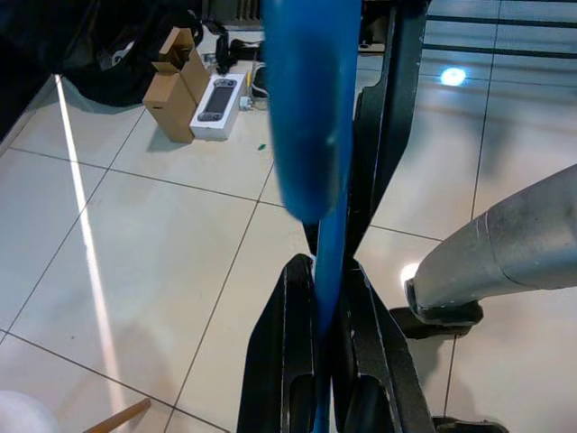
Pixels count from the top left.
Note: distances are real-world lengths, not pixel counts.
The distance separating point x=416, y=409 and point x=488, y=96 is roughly 47.0 inches.
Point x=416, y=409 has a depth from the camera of 2.5 inches.
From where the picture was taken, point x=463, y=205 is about 35.2 inches away.
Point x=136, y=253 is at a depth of 38.4 inches.
